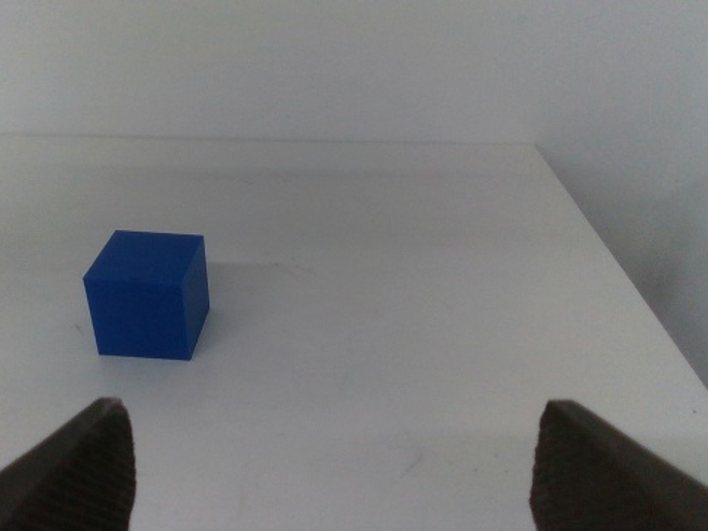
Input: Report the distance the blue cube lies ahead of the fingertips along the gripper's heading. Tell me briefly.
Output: 216 mm or so.
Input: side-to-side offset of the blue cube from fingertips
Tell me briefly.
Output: 85 mm to the left, roughly.
